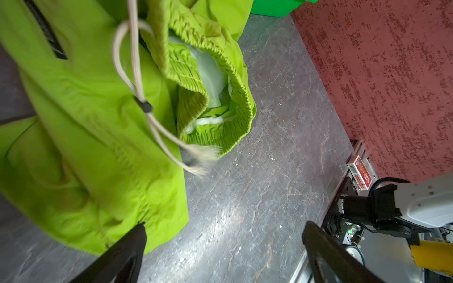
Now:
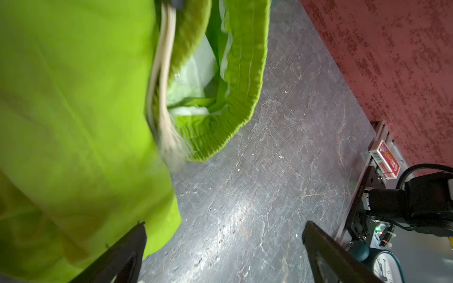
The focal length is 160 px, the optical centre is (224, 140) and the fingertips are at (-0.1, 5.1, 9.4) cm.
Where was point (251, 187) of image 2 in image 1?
[246, 180]
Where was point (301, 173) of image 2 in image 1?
[288, 175]
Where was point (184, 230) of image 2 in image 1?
[189, 208]
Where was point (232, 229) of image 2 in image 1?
[228, 213]
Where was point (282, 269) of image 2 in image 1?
[266, 253]
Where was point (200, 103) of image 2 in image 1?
[216, 112]
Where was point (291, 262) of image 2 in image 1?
[275, 248]
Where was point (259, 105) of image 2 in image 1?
[257, 112]
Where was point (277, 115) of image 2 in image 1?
[272, 122]
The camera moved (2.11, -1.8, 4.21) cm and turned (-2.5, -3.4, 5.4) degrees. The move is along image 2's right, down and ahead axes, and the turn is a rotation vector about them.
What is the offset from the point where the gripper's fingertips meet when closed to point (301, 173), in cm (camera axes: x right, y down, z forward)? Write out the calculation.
Match in image 1: (288, 175)
Lens distortion: small, but non-square pixels can throw off triangulation
Estimated depth ≈ 31.2 cm
Right of the camera ≈ 15.1 cm
Down from the camera ≈ 6.1 cm
Offset = (right, down, depth) − fingertips = (15.1, 6.1, 31.2) − (-0.1, 5.1, 9.4) = (15.2, 1.0, 21.8) cm
Between the fingers? no
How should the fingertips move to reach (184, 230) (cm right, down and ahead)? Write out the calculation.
Match in image 1: (189, 208)
Lens distortion: small
Corrected for the turn = (189, 208) rotated by (2.5, 3.4, -5.4) degrees = (205, 202)
Parallax in y = 202 − 230 = -28 px
Pixels from centre = 202 − 140 = 62 px
Depth = (focal length × move down − pixels from centre × move ahead) ÷ parallax = (160 × (-1.8) − 62 × 4.21) ÷ (-28) = (-288 − 261.02) ÷ (-28) = -549.02 ÷ (-28) = 19.6 cm
Right of the camera ≈ -5.0 cm
Down from the camera ≈ 10.3 cm
Offset = (right, down, depth) − fingertips = (-5.0, 10.3, 19.6) − (-0.1, 5.1, 9.4) = (-4.9, 5.2, 10.2) cm
Between the fingers? no
